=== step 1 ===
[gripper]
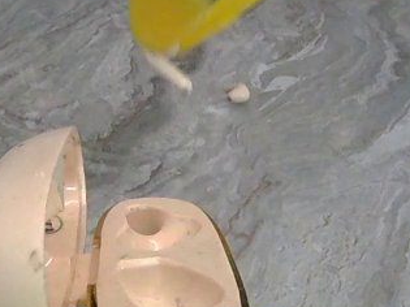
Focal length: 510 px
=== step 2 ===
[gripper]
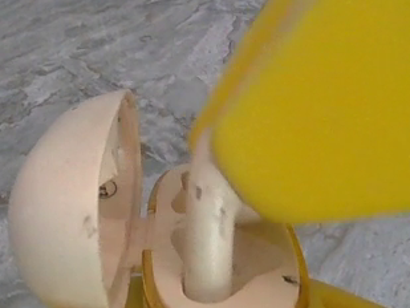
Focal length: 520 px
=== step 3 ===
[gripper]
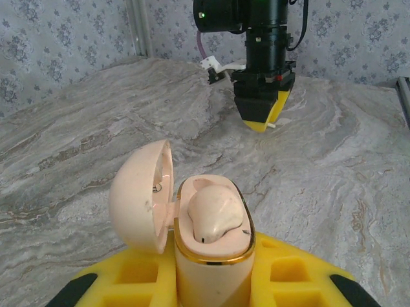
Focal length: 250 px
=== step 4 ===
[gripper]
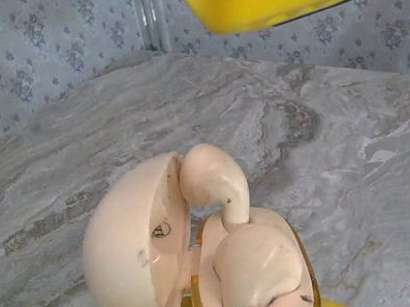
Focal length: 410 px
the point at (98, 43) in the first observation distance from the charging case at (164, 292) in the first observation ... 51 cm
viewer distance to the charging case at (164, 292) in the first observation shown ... 7 cm
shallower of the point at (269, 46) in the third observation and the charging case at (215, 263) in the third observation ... the charging case at (215, 263) in the third observation
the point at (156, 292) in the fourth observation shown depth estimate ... 7 cm
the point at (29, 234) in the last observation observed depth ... 41 cm
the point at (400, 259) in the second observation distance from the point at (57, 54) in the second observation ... 35 cm
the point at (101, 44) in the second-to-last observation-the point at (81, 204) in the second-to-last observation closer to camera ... the point at (81, 204) in the second-to-last observation
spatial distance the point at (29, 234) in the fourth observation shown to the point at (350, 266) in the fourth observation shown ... 30 cm
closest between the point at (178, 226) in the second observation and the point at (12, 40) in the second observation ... the point at (178, 226) in the second observation
